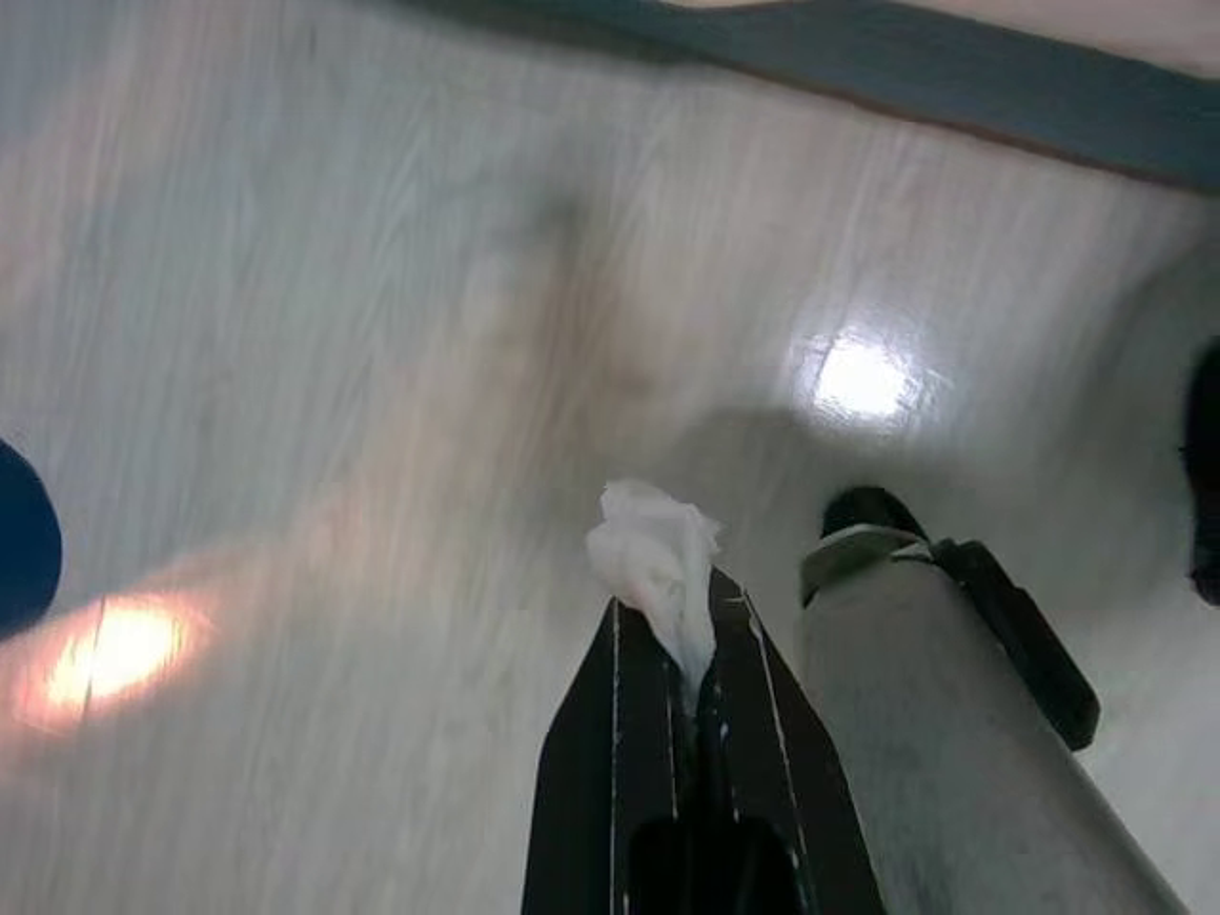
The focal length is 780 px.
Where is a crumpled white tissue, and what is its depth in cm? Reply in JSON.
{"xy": [654, 557], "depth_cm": 8.9}
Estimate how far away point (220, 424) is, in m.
0.670
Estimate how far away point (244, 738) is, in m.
0.727
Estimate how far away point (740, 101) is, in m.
0.550
